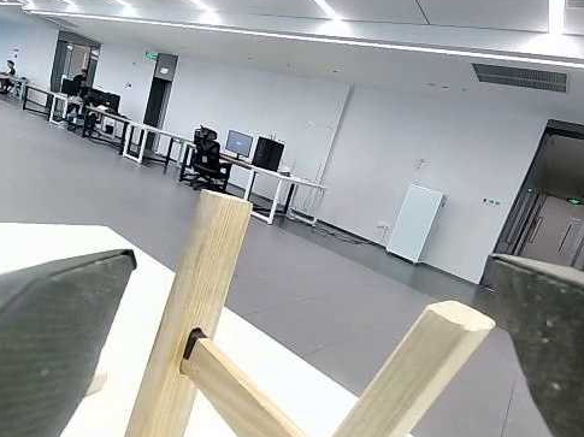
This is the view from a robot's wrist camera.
<question>Tell me: the surface at [187, 299] or the surface at [69, 285], which is nearer the camera?</question>
<answer>surface at [69, 285]</answer>
<question>Tell me: the surface at [165, 318] or the surface at [317, 409], which is nearer the camera?</question>
<answer>surface at [165, 318]</answer>
<question>Tell me: the surface at [39, 277] or the surface at [235, 390], which is nearer the camera?</question>
<answer>surface at [39, 277]</answer>
<question>Tell me the distance from the camera to the surface at [89, 346]. Give it in millimetres. Roughly is fine.</question>
<answer>78</answer>
<question>how far between the surface at [165, 318] and the surface at [235, 390]
Give it in millimetres. Roughly is fine.</question>
<answer>67</answer>
<question>dist the surface at [89, 346] to the surface at [317, 409] (millimetres)? Roughly is fine.</question>
<answer>397</answer>
